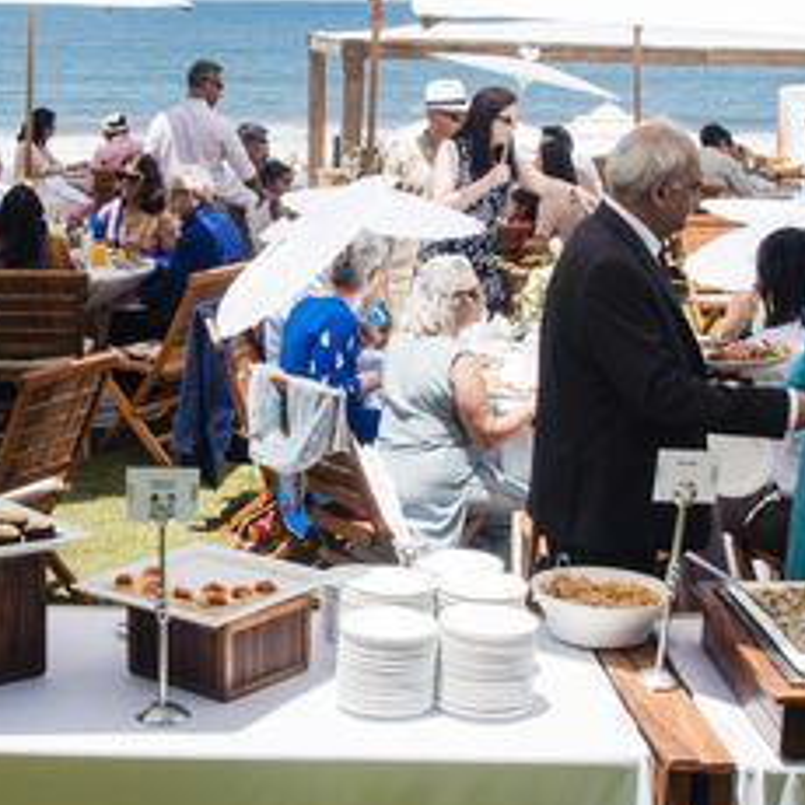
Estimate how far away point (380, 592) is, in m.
3.605
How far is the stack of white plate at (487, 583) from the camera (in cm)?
363.3
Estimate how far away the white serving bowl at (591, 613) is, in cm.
366.4
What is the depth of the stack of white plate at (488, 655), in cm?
336.3
